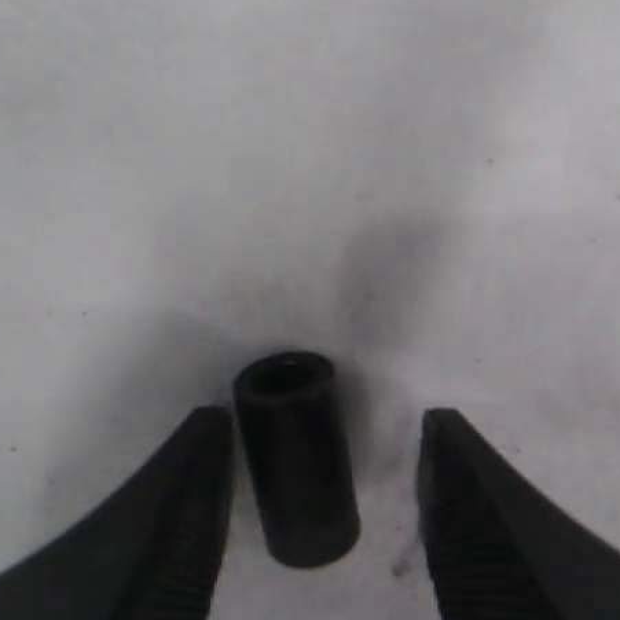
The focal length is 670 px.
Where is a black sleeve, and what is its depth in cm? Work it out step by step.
Position in the image: (296, 461)
Edges: (278, 354), (318, 567)
Apparent size = √((318 − 278)² + (567 − 354)²) = 217 px
Actual size ≈ 3.8 cm
Depth = focal length × actual size ÷ apparent size = 670 × 3.8 ÷ 217 = 11.7 cm
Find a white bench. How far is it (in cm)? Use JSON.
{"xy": [83, 162], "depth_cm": 11.2}
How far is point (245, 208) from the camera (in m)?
0.12
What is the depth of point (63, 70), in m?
0.11
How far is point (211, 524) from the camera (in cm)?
9.9
